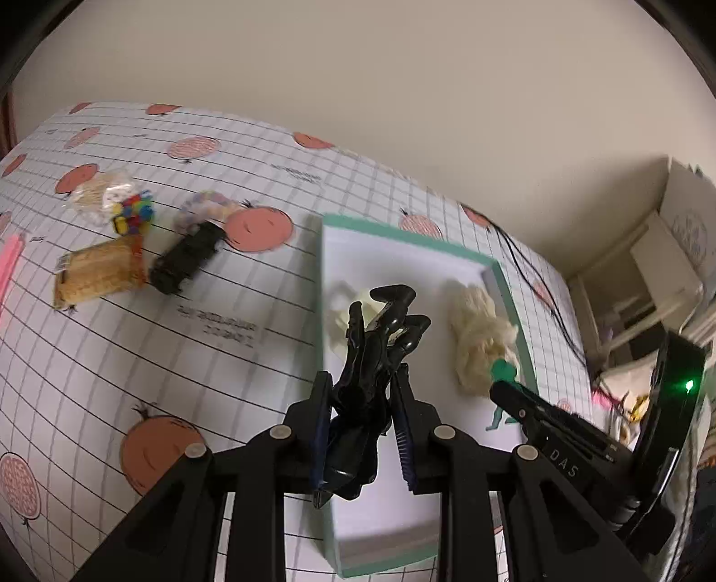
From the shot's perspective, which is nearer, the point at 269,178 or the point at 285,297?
the point at 285,297

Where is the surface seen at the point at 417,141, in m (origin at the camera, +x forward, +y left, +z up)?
(0.412, -0.098, 0.251)

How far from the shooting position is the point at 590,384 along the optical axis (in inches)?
13.70

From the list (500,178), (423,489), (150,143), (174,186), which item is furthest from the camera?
(500,178)

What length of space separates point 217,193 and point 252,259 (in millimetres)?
100

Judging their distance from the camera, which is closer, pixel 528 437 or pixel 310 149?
pixel 528 437

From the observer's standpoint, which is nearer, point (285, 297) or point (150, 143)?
point (285, 297)

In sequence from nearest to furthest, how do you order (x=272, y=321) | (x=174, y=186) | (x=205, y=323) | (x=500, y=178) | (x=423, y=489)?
(x=423, y=489) → (x=205, y=323) → (x=272, y=321) → (x=174, y=186) → (x=500, y=178)

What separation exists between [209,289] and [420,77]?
16.13 inches

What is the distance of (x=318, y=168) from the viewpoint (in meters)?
0.343

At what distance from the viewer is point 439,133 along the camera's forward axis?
0.394 m

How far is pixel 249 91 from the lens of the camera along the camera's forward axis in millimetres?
344

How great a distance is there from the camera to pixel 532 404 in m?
0.149

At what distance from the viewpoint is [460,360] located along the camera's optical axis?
0.240 m

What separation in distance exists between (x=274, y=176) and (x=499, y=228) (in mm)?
375

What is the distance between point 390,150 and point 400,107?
80mm

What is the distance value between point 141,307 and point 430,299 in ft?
0.897

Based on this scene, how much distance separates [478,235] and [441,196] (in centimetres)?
8.6

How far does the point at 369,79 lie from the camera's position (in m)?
0.341

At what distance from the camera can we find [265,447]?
6.9 cm

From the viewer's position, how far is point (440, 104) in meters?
0.356

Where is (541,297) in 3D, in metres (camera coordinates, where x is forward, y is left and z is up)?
(0.394, -0.308, -0.005)

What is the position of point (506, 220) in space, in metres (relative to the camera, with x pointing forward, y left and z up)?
(0.491, -0.298, 0.147)
